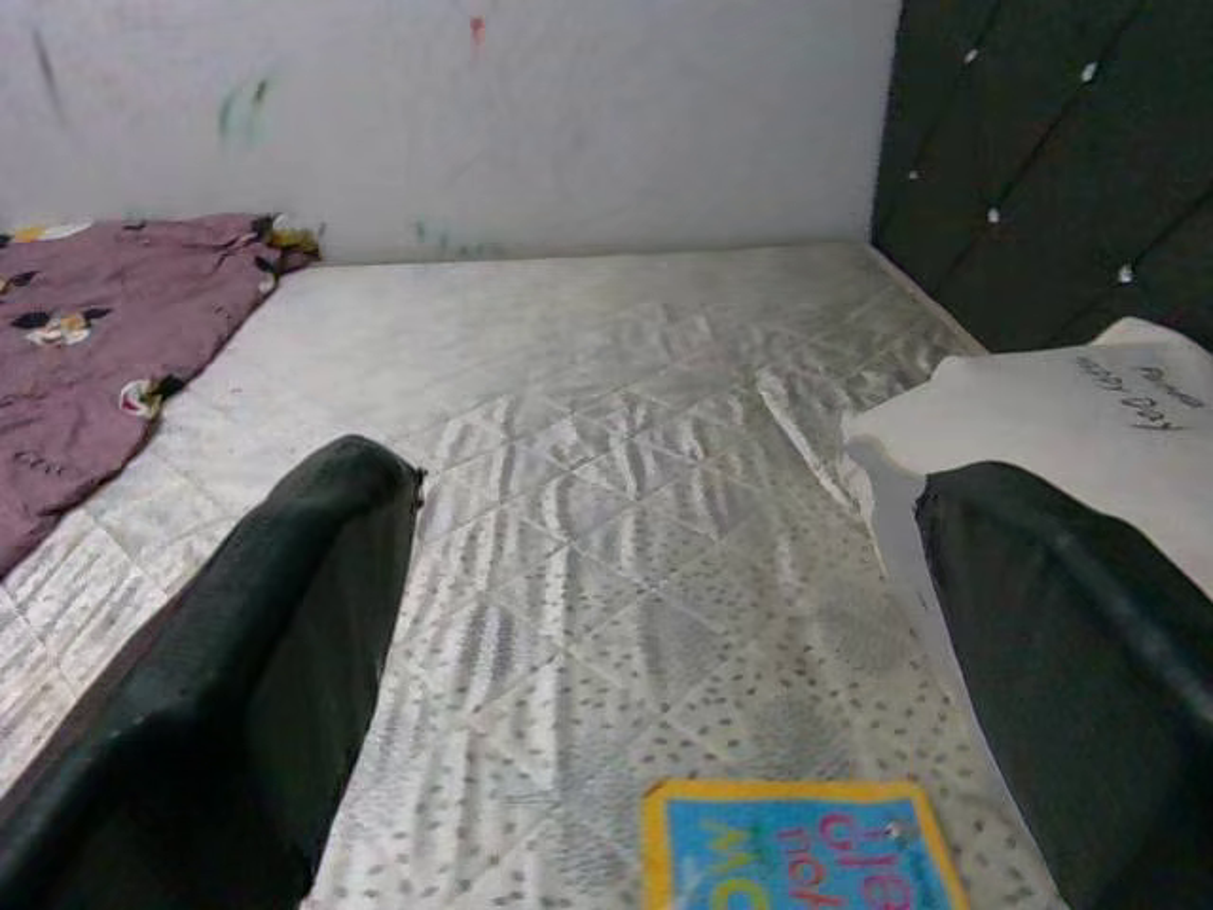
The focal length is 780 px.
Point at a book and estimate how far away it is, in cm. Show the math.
Location: (796, 850)
Endpoints: (643, 845), (946, 845)
Apparent size = 946 - 643 = 303 px
Real size ≈ 18.8 cm
Depth = focal length × real size / apparent size = 780 × 18.8 / 303 = 48.4 cm
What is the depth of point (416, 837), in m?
0.498
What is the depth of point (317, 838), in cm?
7.5
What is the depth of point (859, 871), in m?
0.471
